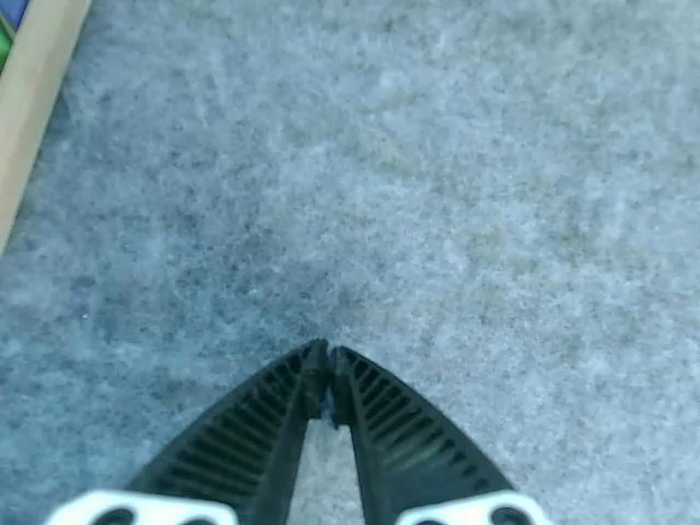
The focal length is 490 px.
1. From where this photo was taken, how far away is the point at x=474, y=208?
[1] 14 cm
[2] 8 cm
[1] 14 cm
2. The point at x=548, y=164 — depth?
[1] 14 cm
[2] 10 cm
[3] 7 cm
[1] 14 cm
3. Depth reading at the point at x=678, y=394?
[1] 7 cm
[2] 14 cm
[2] 14 cm
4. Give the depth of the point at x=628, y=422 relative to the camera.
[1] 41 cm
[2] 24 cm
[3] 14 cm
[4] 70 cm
[3] 14 cm
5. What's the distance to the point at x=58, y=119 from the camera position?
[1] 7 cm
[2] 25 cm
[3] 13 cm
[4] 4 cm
[3] 13 cm
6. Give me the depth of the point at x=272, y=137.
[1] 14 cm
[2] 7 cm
[1] 14 cm
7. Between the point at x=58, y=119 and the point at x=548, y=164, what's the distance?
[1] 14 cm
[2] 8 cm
[1] 14 cm
